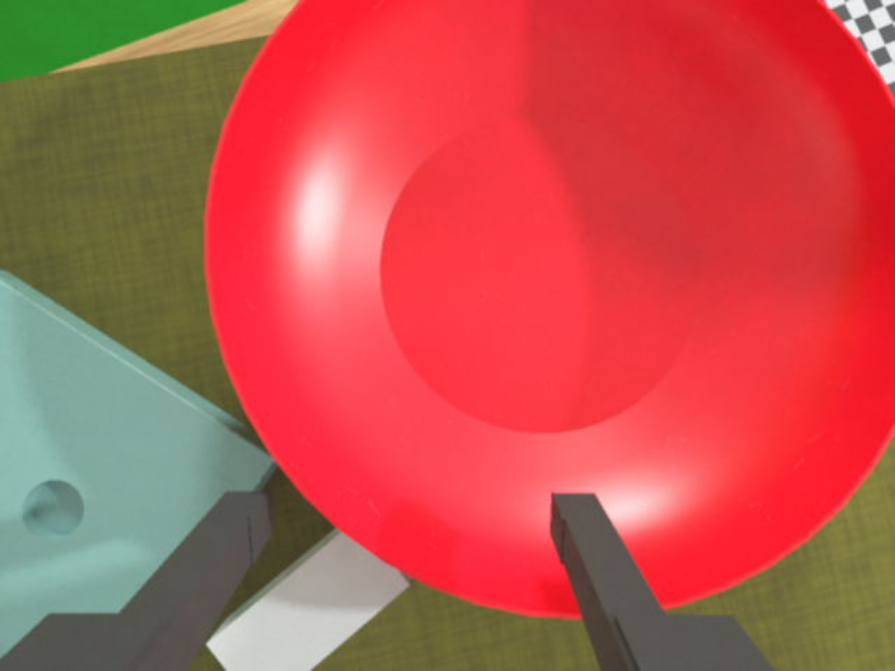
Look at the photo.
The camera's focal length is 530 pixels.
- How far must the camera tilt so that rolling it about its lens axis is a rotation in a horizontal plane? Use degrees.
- 6 degrees
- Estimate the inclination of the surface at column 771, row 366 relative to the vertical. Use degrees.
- 50 degrees
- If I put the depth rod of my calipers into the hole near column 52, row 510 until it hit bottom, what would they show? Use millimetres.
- 6 millimetres
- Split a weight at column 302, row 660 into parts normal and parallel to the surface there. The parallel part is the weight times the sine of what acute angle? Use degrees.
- 0 degrees
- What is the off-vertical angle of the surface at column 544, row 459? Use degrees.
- 62 degrees
